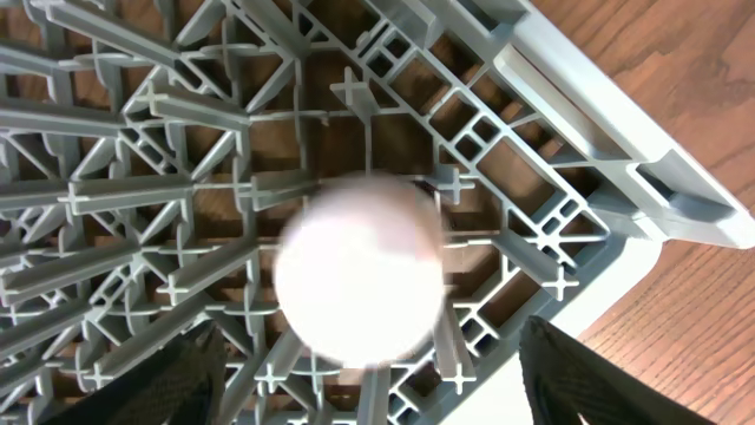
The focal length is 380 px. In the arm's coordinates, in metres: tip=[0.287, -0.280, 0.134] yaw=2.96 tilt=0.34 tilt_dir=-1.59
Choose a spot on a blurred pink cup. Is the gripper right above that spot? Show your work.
Blurred pink cup: at (359, 272)
Where the gripper would land: (379, 307)
Offset right in the picture: about -0.007 m
Offset up in the picture: about 0.012 m
Picture right, in the arm's axes = (cos(yaw), sin(yaw)) = (cos(2.96), sin(2.96)) = (-0.984, 0.181)
Picture up, in the arm's axes = (-sin(yaw), cos(yaw)) = (-0.181, -0.984)
Move = offset right * picture right + offset up * picture up = -0.007 * (-0.984, 0.181) + 0.012 * (-0.181, -0.984) = (0.005, -0.013) m
New position = tip + move = (0.287, -0.280) + (0.005, -0.013) = (0.292, -0.293) m
Length of the move = sqrt(0.005^2 + (-0.013)^2) = 0.014 m
Lined up (within 0.02 m)? 0.014 < 0.02, so yes
